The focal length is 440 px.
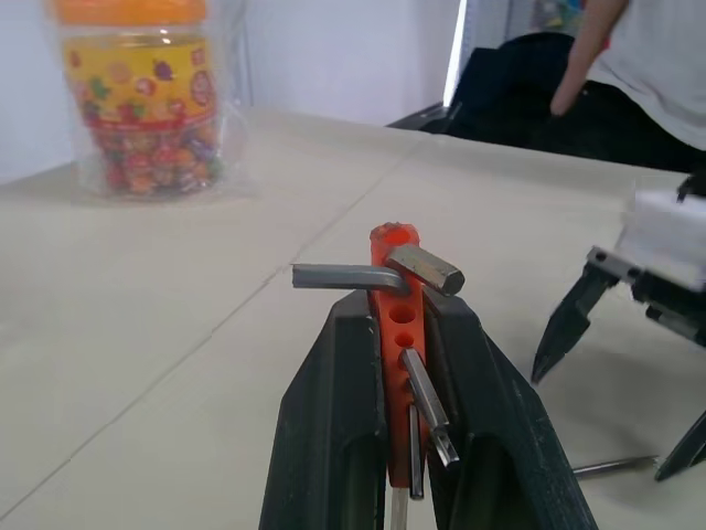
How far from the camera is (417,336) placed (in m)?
0.076

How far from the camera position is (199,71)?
0.421m

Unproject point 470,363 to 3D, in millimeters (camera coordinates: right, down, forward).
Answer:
(18, 15, 67)

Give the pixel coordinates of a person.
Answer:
[651, 66]

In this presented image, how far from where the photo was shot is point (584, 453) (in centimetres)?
22.0

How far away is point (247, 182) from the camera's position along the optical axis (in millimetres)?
495

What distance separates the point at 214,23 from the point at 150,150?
0.155 m

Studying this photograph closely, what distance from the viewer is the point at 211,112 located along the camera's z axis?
45.1cm

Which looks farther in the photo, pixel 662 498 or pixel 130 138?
pixel 130 138

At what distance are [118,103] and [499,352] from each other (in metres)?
0.427

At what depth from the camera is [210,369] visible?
0.263 meters

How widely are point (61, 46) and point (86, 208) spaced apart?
5.68 inches

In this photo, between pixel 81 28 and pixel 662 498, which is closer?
pixel 662 498

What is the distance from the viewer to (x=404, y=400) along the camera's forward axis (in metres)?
0.070

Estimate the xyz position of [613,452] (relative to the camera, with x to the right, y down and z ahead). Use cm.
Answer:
(13.4, 9.5, 22.0)

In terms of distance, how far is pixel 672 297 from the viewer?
19.5cm

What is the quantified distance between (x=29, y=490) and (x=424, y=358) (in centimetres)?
22.2

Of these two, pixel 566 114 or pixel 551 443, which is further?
pixel 566 114
